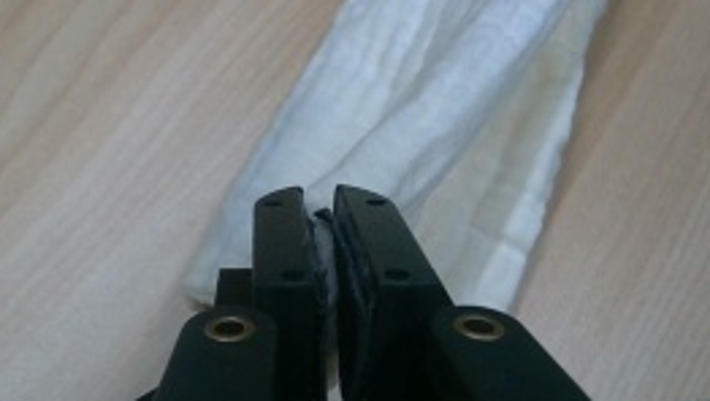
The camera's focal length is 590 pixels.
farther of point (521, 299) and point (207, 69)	point (207, 69)
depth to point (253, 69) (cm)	19.0
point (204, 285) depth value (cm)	15.0
